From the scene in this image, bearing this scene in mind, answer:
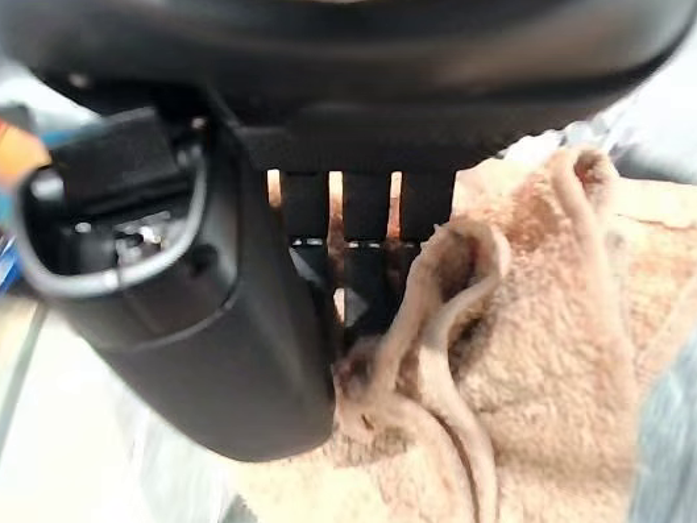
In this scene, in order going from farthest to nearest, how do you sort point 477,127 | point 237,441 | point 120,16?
point 237,441 → point 477,127 → point 120,16

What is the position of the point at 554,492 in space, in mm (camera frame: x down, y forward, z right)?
(55, 94, 49)

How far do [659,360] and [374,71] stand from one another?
12.3cm

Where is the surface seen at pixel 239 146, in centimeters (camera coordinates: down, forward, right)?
(-1.9, 6.5, -1.8)

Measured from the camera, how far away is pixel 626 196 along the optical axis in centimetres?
12.9

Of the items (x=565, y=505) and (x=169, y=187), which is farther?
(x=565, y=505)

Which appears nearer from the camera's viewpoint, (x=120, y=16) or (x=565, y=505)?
(x=120, y=16)

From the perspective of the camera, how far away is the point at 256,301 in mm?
71

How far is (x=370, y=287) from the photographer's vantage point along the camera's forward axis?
0.112 m

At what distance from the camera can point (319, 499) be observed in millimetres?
103

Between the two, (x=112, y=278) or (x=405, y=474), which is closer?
(x=112, y=278)

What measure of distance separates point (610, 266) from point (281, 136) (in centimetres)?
9.1

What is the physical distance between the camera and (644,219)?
12.6cm

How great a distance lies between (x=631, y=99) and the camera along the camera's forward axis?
0.178 meters

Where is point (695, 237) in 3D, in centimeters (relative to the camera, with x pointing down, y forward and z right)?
(-0.7, 11.8, 10.0)

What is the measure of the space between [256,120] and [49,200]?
35 mm

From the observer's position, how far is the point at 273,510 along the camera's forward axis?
10.9 cm

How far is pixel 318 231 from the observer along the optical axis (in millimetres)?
113

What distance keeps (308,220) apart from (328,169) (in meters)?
0.034

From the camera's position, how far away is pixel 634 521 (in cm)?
10.9

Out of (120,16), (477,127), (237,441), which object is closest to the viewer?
(120,16)

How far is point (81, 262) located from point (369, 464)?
7.9 centimetres

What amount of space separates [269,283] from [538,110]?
0.053 meters
